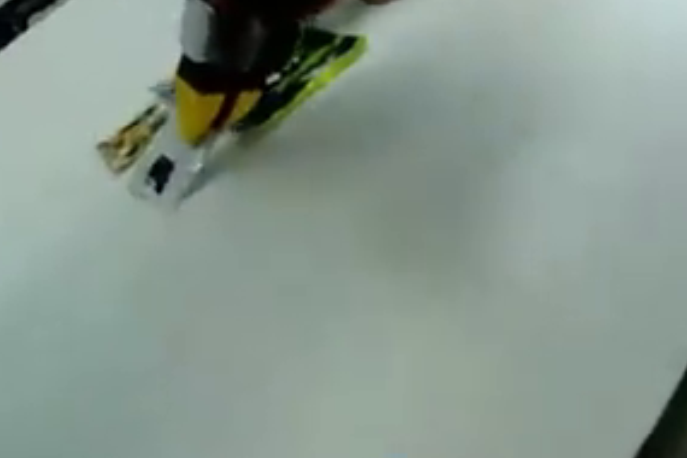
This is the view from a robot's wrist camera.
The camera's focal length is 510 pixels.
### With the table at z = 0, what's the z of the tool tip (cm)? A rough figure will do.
The tool tip's height over the table is 6 centimetres.

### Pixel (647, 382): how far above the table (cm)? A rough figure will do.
Relative to the table, the height of pixel (647, 382) is 0 centimetres.

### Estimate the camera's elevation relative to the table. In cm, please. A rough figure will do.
The camera is 18 centimetres above the table.

